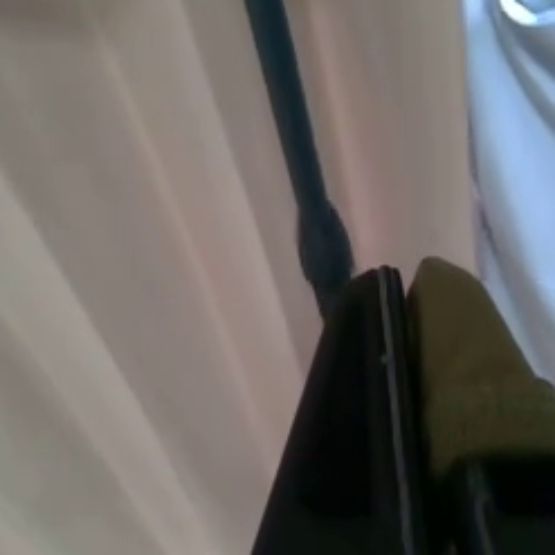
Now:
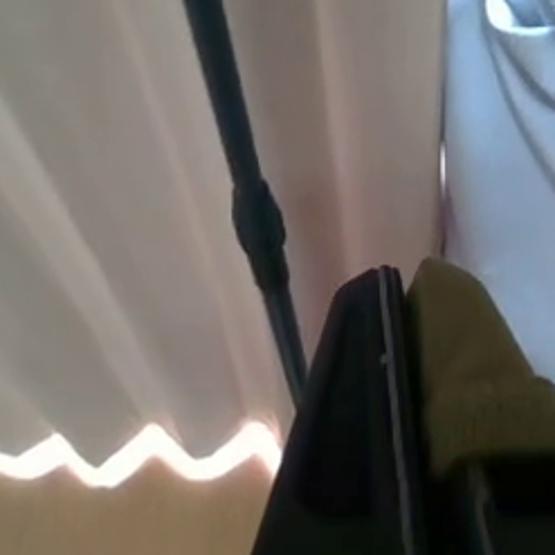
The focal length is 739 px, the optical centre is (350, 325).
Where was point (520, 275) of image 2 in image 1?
out of view
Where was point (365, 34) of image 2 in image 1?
[378, 79]
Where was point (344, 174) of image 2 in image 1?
[367, 238]
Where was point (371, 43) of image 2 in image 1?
[386, 86]
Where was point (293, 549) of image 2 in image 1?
on the gripper
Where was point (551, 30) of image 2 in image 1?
out of view
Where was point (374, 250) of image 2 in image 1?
hidden
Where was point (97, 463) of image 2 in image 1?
out of view
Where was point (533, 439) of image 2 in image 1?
on the gripper
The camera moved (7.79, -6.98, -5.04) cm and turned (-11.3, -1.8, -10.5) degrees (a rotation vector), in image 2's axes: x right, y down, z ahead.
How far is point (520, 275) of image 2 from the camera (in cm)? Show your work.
In image 1: out of view, so can't triangulate
Depth ~ 62.1 cm
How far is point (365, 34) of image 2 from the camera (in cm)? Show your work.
In image 1: (378, 79)
Lens distortion: small
Without the rotation = (378, 79) rotated by (11.3, 1.8, 10.5) degrees = (468, -84)
Parallax in y = -84 - 34 = -118 px
Pixels from centre = -84 - 325 = -409 px
Depth = (focal length * move down - pixels from centre * move ahead) / parallax = (739 * (-6.98) - (-409) * (-5.04)) / (-118) = (-5158.22 - 2061.36) / (-118) = -7219.58 / (-118) = 61.2 cm
